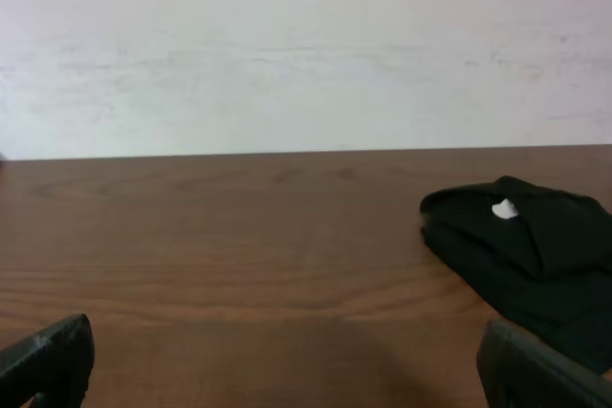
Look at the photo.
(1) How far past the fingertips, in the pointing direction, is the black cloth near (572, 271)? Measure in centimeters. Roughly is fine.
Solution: 17
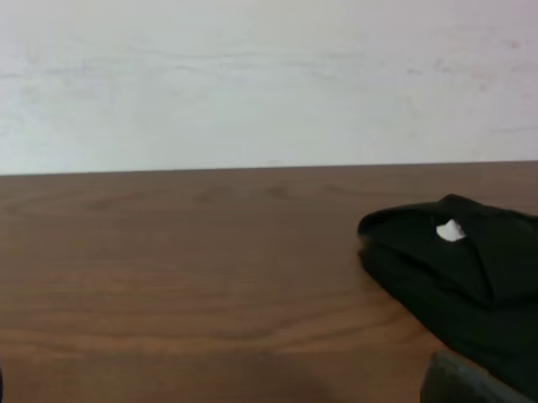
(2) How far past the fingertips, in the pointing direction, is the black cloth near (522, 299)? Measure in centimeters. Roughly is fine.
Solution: 17
